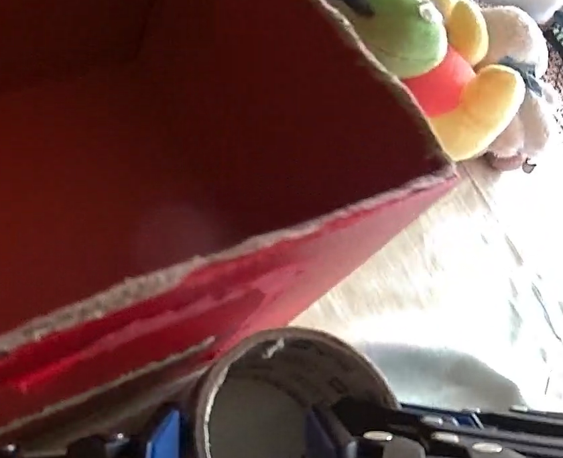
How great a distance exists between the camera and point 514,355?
0.304 meters

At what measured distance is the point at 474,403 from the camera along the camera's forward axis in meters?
0.269

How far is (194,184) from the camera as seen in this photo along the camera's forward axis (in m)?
0.259

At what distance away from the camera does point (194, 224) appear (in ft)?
0.816

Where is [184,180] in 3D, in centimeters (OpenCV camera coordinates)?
(-5.0, -2.6, 25.9)

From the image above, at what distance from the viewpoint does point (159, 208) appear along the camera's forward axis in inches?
9.67

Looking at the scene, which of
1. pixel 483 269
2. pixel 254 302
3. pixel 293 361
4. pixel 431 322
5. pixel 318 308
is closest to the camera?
pixel 254 302

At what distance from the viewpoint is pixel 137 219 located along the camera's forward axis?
0.781ft

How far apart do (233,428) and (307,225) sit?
107mm

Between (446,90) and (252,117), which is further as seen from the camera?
(446,90)

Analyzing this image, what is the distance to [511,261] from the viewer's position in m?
0.348

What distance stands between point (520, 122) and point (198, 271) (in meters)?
0.309

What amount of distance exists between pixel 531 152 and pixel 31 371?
35.5 cm

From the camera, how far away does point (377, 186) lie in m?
0.170

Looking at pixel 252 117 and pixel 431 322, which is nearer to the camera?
pixel 252 117

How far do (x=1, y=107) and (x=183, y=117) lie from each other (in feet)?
0.338

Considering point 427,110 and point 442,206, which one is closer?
point 427,110

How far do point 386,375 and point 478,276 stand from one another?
0.116 meters

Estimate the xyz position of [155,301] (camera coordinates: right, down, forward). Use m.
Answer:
(-0.024, 0.013, 0.090)

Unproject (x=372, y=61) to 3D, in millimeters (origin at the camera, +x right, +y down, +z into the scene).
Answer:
(30, -56, 159)

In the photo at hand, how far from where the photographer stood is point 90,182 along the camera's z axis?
238 mm

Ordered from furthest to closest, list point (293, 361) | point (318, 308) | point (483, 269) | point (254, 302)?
point (483, 269) > point (318, 308) > point (293, 361) > point (254, 302)

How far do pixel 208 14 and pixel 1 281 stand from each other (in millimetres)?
155
